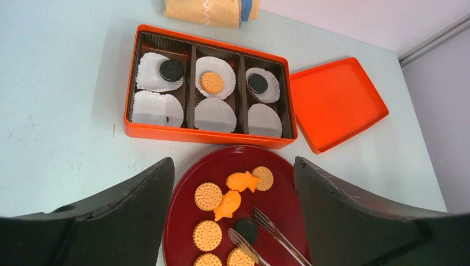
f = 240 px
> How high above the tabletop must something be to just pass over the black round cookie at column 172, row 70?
approximately 16 millimetres
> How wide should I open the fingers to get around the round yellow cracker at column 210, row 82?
approximately 47 millimetres
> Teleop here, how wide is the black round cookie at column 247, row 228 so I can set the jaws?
approximately 44 millimetres
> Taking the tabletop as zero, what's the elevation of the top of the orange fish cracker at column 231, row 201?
approximately 19 millimetres
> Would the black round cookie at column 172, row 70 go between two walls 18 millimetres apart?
no
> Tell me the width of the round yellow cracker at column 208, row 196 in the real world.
approximately 47 millimetres
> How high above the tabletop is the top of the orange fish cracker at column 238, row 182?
approximately 23 millimetres
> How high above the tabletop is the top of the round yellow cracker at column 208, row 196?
approximately 20 millimetres
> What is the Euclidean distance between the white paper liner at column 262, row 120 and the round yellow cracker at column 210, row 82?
approximately 137 millimetres
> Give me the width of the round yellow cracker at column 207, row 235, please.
approximately 47 millimetres
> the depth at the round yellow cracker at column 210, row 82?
approximately 491 millimetres
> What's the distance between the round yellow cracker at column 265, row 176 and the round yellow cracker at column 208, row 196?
approximately 123 millimetres
